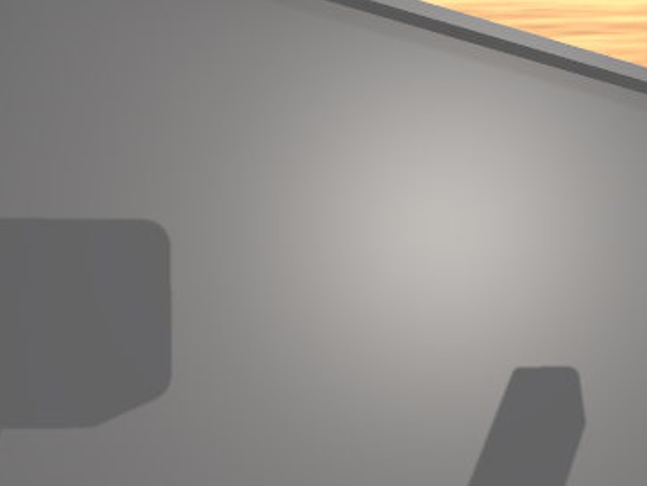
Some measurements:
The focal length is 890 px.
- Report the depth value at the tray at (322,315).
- approximately 0.190 m
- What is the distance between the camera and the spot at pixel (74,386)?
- approximately 0.190 m
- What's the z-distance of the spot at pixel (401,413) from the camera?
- approximately 0.190 m
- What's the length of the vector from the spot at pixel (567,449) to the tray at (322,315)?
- approximately 0.060 m
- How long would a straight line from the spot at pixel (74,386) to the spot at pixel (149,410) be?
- approximately 0.016 m
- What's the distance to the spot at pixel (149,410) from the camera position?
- approximately 0.190 m
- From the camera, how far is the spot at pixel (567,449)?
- approximately 0.190 m
